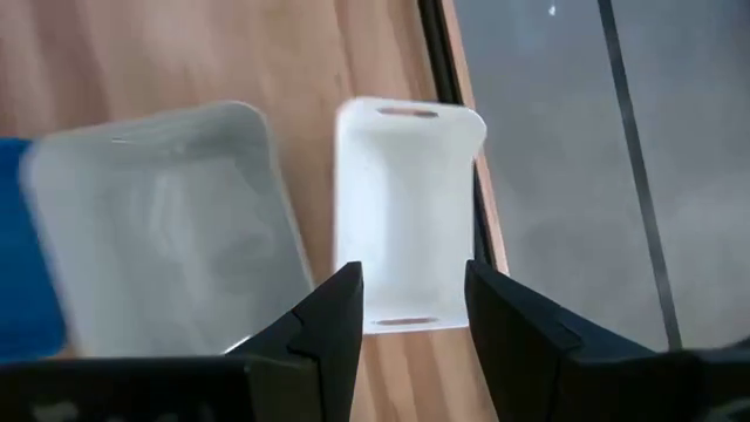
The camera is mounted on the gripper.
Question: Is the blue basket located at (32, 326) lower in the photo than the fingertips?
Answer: yes

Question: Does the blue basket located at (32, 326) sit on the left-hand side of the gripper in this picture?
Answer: yes

